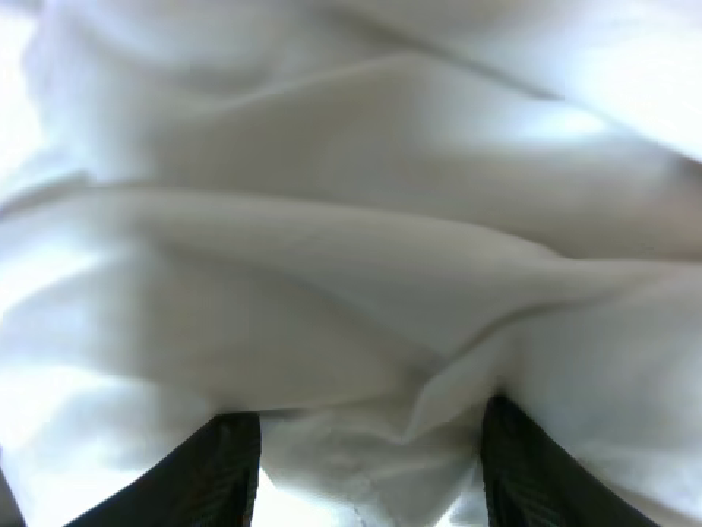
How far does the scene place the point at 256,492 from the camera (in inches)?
4.05

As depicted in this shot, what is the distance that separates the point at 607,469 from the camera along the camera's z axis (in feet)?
0.29

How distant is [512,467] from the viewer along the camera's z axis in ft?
0.25

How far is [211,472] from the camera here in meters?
0.07

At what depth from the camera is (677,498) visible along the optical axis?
0.284 ft

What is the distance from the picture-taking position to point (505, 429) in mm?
81

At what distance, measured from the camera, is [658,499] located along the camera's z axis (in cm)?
8.7

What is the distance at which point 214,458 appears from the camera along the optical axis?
71 mm

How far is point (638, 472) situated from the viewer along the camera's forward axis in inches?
3.44
